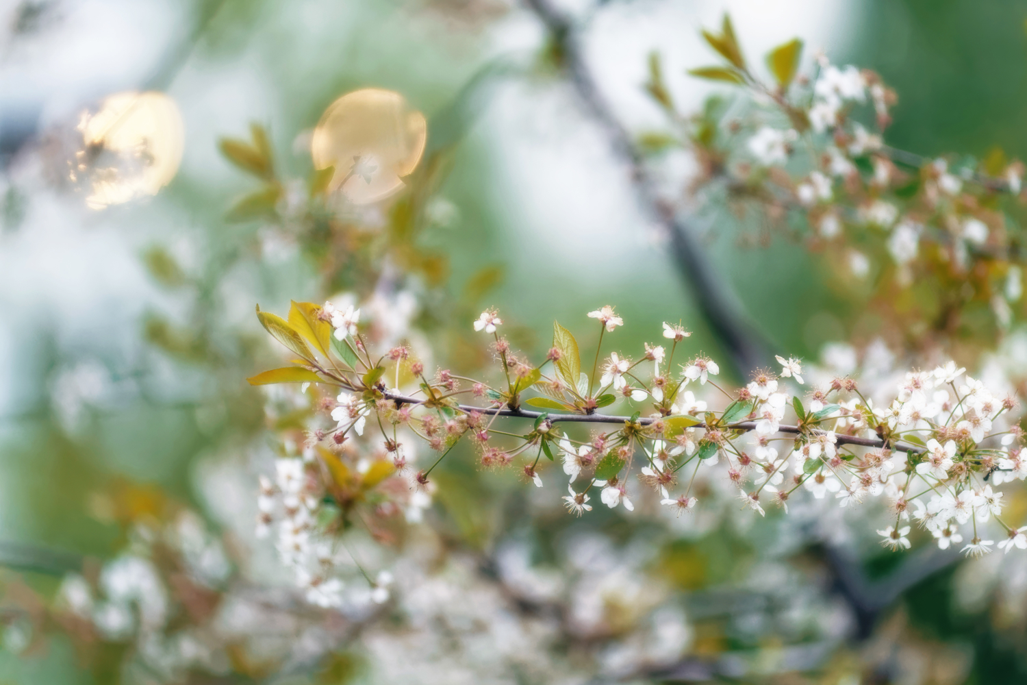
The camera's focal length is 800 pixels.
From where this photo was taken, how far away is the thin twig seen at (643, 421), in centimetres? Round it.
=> about 34 cm
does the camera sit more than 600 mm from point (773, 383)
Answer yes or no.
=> no
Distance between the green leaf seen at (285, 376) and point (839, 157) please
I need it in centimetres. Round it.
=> about 38 cm
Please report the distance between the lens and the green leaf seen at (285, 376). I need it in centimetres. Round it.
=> about 36 cm
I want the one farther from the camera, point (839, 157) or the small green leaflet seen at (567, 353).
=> point (839, 157)
